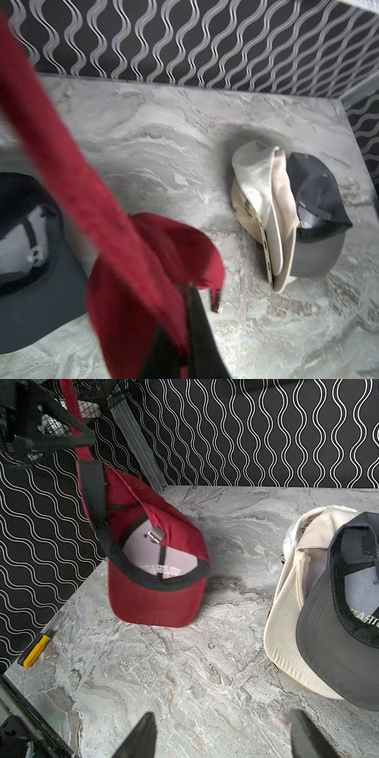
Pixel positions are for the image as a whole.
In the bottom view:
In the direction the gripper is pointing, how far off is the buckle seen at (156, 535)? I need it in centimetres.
About 33.7 cm.
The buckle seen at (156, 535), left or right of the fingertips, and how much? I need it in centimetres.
Roughly 11.8 cm to the left for the buckle seen at (156, 535).
